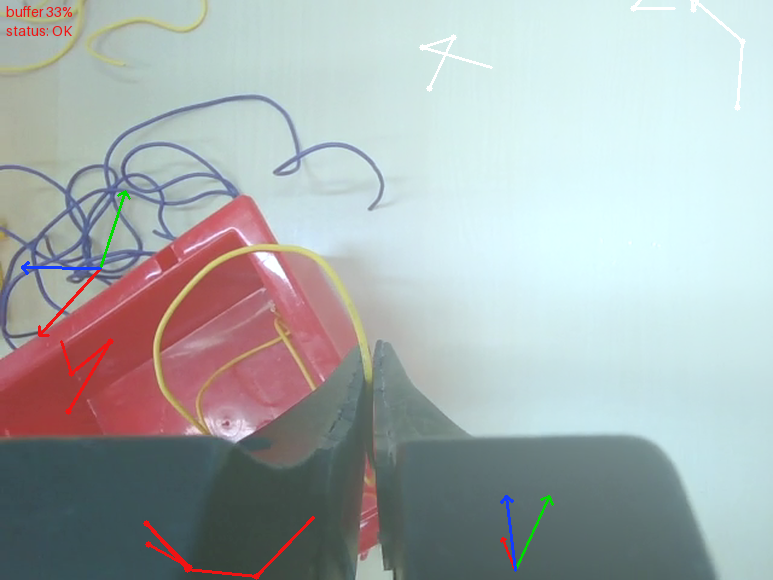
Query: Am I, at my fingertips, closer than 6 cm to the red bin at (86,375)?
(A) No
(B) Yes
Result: (A)
